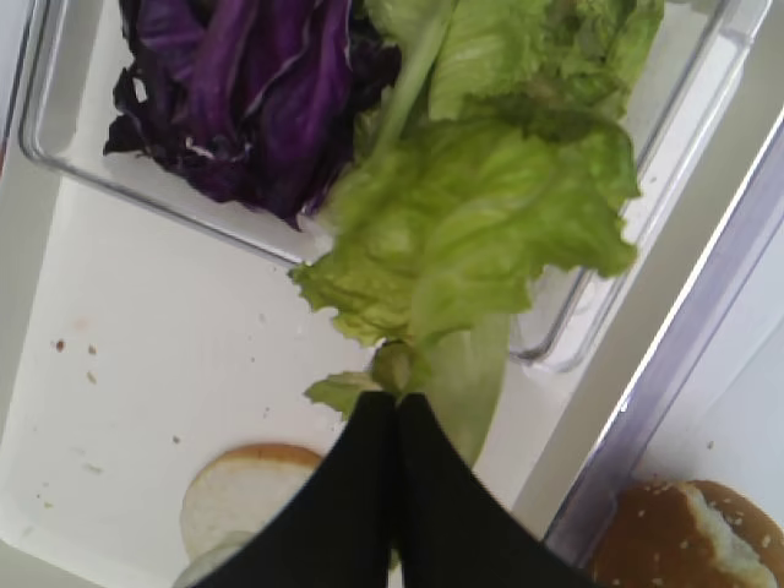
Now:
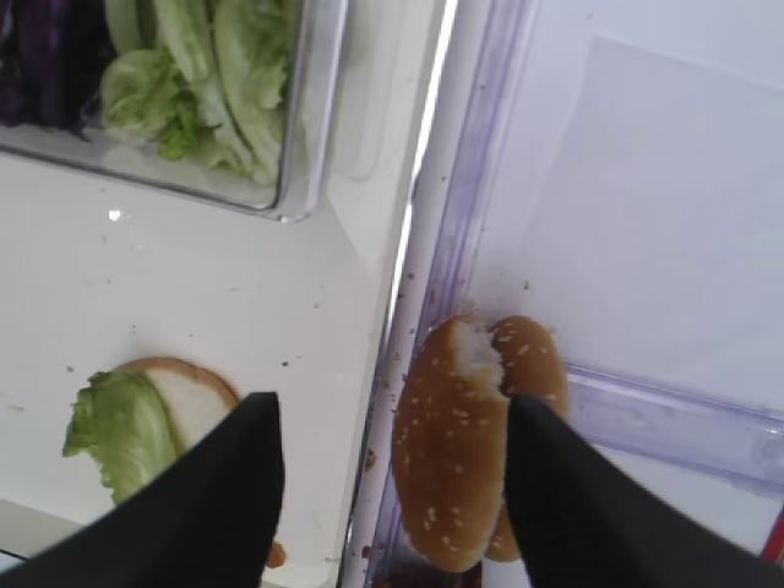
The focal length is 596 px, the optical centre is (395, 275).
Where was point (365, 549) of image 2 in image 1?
out of view
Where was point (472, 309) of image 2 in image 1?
[648, 458]
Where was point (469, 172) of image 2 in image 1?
[683, 327]
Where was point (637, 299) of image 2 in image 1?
out of view
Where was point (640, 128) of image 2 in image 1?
out of view
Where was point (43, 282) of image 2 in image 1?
[170, 354]
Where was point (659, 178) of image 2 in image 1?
out of view
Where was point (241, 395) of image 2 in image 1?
hidden
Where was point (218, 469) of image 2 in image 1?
on the gripper
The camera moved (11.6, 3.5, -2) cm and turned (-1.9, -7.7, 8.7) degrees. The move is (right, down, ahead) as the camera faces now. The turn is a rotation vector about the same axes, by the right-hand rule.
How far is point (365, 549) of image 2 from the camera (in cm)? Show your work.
Match in image 1: out of view, so can't triangulate
Depth by eye ≈ 30.6 cm
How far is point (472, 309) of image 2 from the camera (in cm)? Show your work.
Match in image 1: (648, 458)
Lens distortion: small
With the camera's turn undone = (648, 458) rotated by (1.9, 7.7, -8.7) degrees = (772, 400)
Shift in x = 772 - 472 = 300 px
Pixels from centre = 772 - 395 = 377 px
Depth = (focal length × move right - pixels from centre × move ahead) / shift = (596 × 11.6 - 377 × (-2)) / 300 = (6913.6 - (-754)) / 300 = 7667.6 / 300 = 25.6 cm
